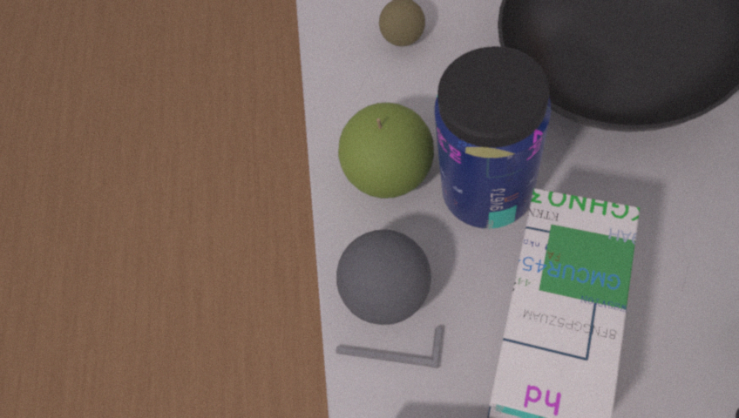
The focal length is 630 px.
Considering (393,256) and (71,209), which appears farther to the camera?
(71,209)

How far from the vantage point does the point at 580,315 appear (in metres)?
0.367

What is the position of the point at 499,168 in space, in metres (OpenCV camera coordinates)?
(0.080, -0.025, 0.387)

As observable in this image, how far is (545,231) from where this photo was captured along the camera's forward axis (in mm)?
391

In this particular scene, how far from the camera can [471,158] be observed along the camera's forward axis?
38.3 cm

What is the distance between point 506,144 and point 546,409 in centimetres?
15.1

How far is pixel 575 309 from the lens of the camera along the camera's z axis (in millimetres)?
368

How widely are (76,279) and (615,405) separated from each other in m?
1.286

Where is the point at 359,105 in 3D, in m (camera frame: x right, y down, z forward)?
(-0.009, -0.089, 0.545)

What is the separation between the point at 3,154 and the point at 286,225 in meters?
0.784

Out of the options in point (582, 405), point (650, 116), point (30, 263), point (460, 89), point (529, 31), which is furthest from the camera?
point (30, 263)

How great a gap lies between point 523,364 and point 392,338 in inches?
4.74

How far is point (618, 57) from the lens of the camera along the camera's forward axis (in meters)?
0.522

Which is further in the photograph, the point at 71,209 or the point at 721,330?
the point at 71,209

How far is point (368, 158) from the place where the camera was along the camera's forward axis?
0.451 meters

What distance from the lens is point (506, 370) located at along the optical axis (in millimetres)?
360

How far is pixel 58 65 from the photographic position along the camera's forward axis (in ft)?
5.525
